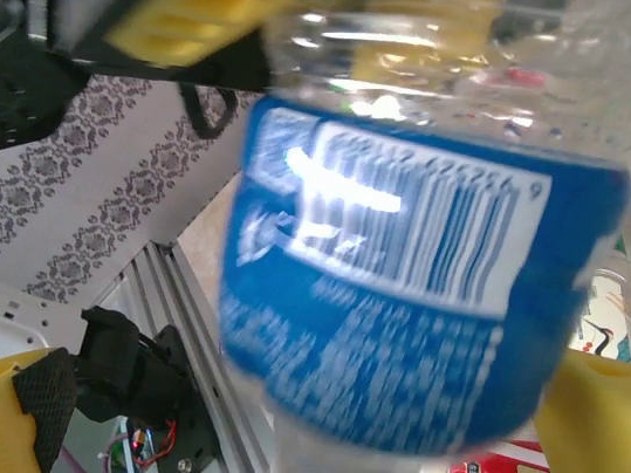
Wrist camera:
Is the 0.085 m finger gap too small to fit the blue label?
no
the move from the bottle located at (433, 194) to the blue label located at (407, 271) in camera left/right, up/down, forward/back? Report lengths in m. Use signs: + is left and down and forward.
(0.00, 0.01, 0.00)
